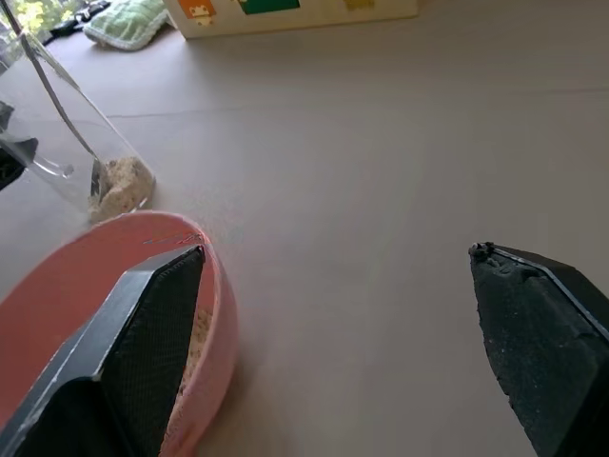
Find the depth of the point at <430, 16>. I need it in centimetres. 31.6 cm
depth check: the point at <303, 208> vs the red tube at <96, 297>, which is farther no red tube in this image
